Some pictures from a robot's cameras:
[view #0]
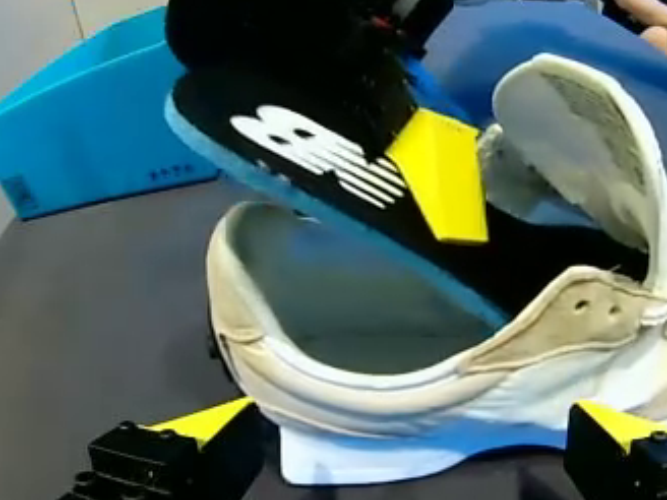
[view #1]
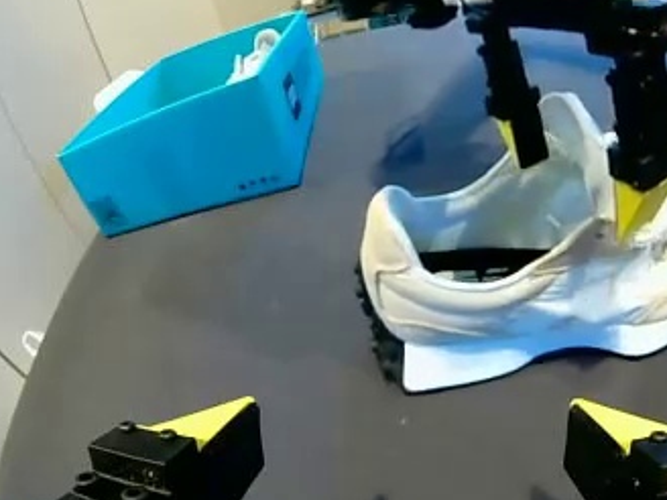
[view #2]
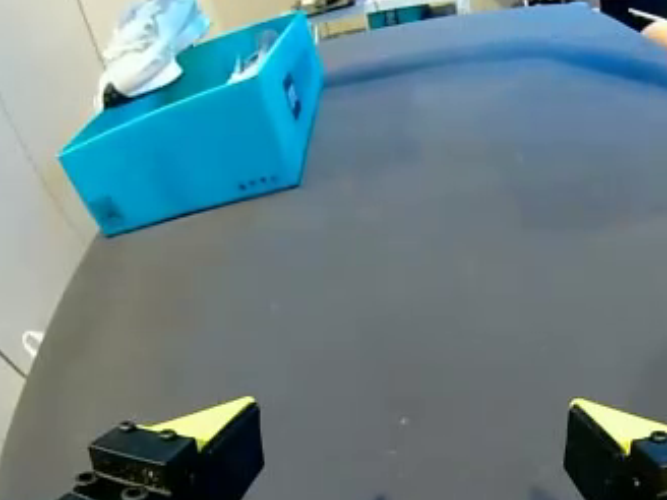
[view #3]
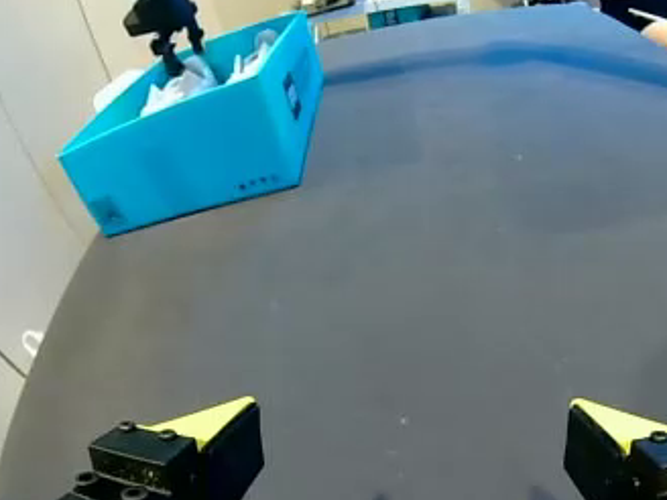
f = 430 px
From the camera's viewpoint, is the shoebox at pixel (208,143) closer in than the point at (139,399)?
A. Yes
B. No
B
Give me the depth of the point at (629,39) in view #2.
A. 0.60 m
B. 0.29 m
A
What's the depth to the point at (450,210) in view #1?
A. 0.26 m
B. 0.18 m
A
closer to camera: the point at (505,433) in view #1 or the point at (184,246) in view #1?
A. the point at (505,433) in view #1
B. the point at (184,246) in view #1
A
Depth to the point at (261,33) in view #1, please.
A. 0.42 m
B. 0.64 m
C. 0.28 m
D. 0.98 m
B
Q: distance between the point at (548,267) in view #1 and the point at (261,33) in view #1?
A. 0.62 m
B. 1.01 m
A
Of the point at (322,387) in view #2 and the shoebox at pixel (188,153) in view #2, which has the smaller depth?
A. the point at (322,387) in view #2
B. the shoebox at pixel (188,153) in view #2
A
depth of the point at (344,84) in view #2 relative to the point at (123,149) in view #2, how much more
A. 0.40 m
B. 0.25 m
B
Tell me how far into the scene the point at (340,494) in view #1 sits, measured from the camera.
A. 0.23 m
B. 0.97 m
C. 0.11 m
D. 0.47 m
A
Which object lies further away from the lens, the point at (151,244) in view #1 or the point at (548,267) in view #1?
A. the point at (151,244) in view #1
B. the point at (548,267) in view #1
A
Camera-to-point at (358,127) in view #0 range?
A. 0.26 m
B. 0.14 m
B
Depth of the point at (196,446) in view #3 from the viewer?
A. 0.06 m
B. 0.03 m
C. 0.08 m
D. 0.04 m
C
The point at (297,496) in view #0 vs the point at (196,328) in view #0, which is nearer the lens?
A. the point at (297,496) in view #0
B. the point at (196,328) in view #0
A
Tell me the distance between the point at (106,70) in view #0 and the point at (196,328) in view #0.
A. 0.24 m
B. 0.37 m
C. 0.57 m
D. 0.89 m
A
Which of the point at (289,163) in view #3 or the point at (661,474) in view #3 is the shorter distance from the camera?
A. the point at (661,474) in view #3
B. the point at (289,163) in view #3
A
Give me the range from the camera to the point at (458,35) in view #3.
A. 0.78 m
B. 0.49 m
A
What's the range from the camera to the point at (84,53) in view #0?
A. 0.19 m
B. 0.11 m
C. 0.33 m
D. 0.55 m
D
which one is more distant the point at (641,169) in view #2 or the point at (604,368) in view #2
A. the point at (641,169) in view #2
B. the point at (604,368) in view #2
A
